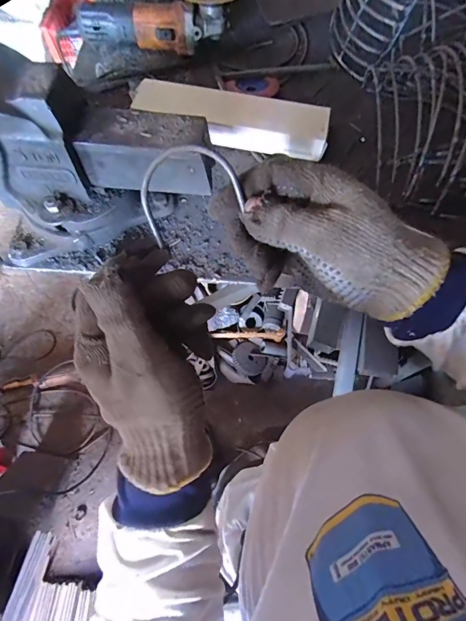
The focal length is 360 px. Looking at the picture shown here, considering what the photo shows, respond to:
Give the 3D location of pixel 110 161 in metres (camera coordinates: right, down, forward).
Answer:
(-0.149, -0.180, 0.447)

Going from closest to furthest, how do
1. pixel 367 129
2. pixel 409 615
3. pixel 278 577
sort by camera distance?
1. pixel 409 615
2. pixel 278 577
3. pixel 367 129

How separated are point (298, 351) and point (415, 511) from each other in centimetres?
105.6

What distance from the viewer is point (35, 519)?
41.16 inches

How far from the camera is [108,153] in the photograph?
1.427ft

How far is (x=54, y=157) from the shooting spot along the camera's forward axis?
0.427 meters

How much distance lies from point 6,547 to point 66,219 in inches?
39.07

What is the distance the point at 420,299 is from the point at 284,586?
191mm

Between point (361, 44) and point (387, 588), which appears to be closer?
point (387, 588)

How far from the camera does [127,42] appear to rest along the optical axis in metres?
0.668

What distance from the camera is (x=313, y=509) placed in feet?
0.816

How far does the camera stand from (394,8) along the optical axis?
0.570 meters

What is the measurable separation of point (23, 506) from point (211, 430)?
594 millimetres

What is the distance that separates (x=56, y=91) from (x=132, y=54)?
36.6 cm

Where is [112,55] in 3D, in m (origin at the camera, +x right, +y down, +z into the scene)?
(-0.221, -0.468, 0.682)

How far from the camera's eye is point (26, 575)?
0.773 m

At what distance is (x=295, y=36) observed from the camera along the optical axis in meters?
0.690

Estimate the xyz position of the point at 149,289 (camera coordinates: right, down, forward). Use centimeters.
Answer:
(-5.5, -1.3, 24.0)

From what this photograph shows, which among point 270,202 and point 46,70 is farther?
point 46,70

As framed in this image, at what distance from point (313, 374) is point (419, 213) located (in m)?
0.765

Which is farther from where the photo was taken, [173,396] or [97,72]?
[97,72]

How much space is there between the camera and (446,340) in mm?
254

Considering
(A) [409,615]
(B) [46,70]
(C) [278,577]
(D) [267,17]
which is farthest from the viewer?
(D) [267,17]
